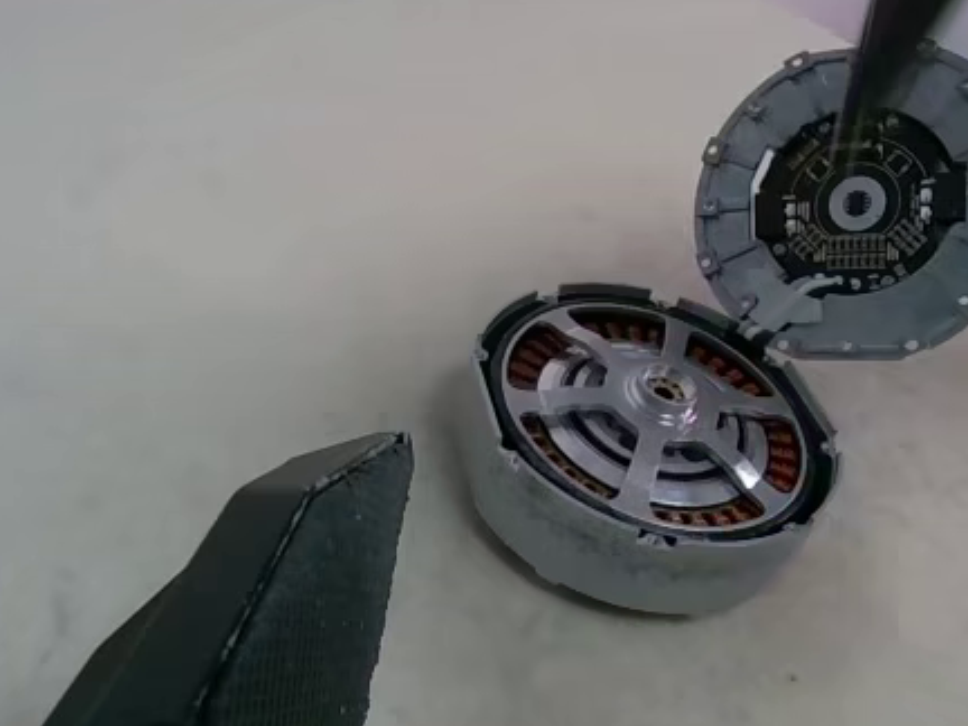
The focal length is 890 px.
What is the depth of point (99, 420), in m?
0.203
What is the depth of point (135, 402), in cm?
21.0
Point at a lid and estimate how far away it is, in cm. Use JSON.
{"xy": [868, 258], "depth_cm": 24.1}
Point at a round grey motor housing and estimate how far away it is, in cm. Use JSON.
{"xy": [648, 455], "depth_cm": 20.9}
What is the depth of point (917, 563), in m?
0.247
